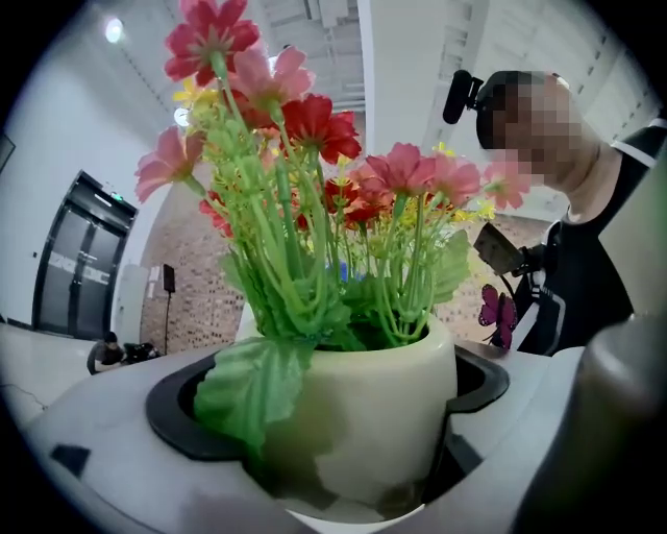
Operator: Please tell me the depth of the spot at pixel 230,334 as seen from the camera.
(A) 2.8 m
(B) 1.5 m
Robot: B
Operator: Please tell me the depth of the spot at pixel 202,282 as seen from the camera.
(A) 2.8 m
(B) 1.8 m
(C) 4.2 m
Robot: B
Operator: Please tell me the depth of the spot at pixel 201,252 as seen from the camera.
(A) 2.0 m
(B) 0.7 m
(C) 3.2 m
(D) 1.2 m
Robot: A
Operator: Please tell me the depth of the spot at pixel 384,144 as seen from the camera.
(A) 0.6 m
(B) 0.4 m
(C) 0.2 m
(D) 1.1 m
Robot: D
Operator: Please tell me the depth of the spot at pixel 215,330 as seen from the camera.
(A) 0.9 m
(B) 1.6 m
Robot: B
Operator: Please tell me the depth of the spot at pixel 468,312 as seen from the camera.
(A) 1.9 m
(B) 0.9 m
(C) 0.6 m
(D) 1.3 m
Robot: D
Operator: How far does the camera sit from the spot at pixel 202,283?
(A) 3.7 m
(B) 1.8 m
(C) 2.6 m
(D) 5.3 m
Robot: B
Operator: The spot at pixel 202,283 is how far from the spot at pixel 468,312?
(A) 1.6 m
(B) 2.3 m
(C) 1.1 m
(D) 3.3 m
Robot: D
